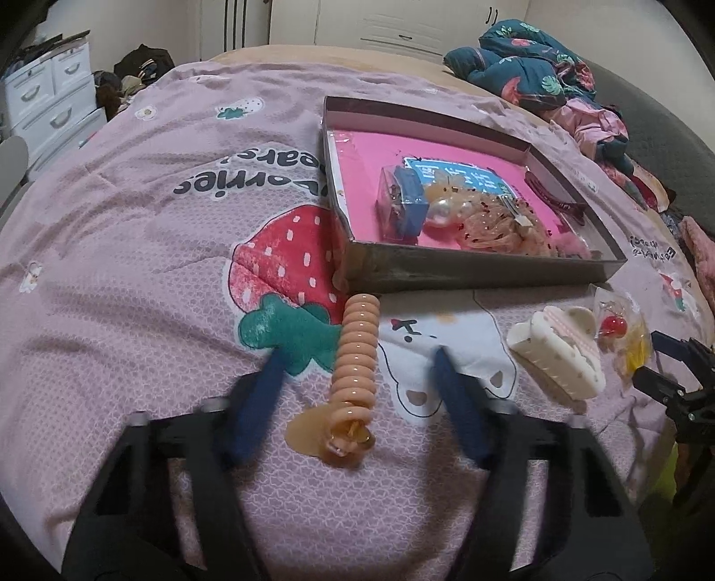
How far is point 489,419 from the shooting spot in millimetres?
70

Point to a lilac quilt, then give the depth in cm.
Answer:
(133, 233), 14.1 cm

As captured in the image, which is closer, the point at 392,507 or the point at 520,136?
the point at 392,507

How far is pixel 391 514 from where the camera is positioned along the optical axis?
0.080 meters

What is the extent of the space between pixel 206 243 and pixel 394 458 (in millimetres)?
152

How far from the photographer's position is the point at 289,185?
189 millimetres

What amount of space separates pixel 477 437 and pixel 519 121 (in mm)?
743

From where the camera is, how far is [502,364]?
5.14 inches

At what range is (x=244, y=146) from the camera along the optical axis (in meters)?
0.203

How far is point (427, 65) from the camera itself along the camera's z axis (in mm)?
1068

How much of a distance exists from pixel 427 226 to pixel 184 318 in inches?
6.52

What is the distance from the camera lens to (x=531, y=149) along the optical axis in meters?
0.310

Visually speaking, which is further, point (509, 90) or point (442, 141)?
point (509, 90)

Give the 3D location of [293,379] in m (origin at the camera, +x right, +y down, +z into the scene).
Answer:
(-0.027, 0.040, 0.110)

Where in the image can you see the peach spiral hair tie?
(355,357)

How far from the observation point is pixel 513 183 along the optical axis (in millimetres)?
276

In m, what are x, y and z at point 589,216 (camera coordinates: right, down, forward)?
(0.277, -0.082, 0.234)

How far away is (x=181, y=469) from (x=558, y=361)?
7.39 inches

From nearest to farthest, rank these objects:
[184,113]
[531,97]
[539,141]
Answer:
[184,113], [539,141], [531,97]
